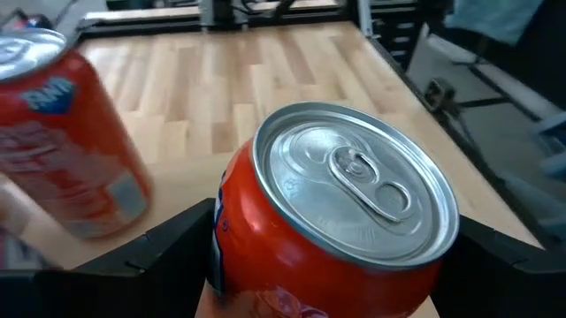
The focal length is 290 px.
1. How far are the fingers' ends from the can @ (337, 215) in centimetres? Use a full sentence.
The gap between the jaw tips and the can @ (337, 215) is about 3.8 cm.
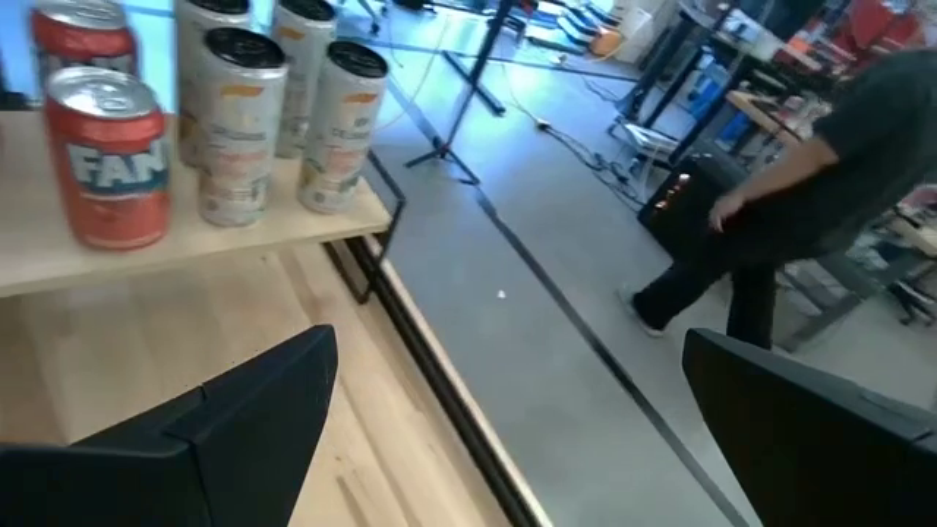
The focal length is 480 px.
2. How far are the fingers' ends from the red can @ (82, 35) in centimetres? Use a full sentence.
The gap between the jaw tips and the red can @ (82, 35) is about 40.7 cm.
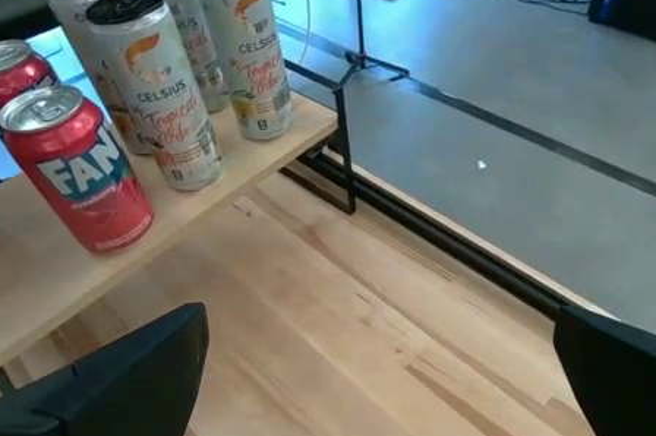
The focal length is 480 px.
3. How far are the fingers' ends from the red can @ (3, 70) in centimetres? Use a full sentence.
The gap between the jaw tips and the red can @ (3, 70) is about 39.7 cm.
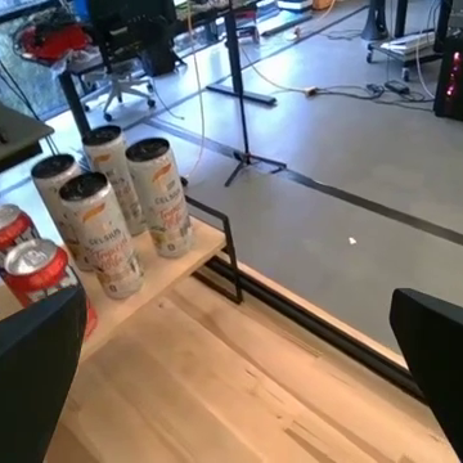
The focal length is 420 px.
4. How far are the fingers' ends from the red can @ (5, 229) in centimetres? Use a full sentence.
The gap between the jaw tips and the red can @ (5, 229) is about 44.8 cm.
